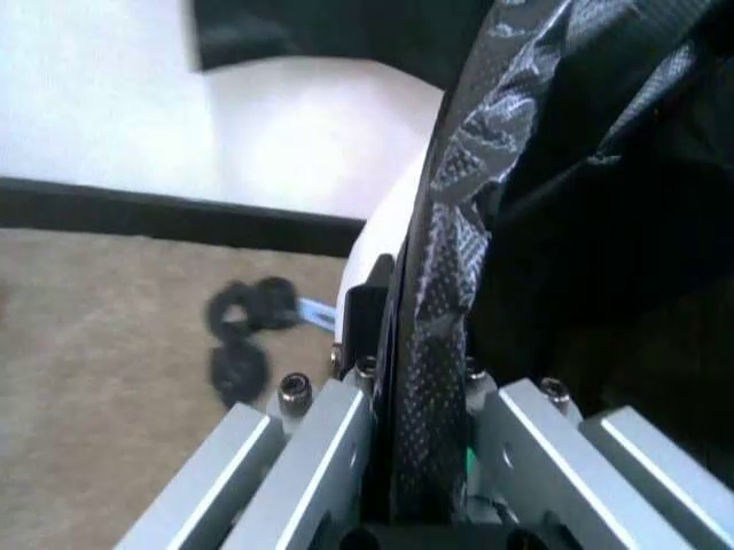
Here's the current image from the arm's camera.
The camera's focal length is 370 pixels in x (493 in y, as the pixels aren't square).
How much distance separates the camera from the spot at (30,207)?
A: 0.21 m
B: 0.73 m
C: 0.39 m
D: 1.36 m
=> C
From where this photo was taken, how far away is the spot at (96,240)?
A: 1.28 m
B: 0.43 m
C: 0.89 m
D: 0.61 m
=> B
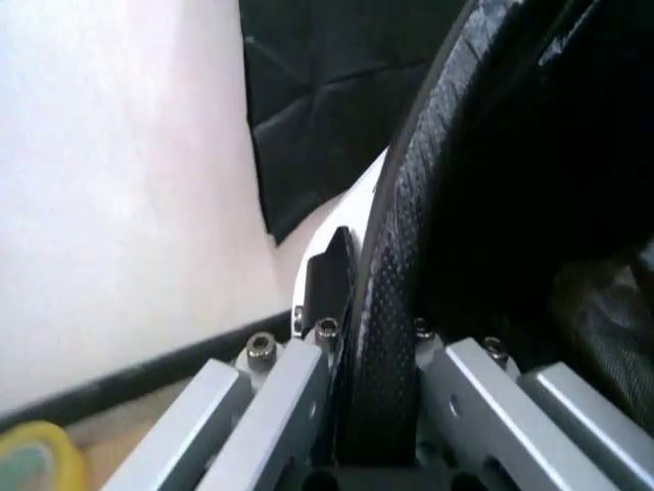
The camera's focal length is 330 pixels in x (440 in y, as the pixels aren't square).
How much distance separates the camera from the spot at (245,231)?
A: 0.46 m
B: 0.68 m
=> A
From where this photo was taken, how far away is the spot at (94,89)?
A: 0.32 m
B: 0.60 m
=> A
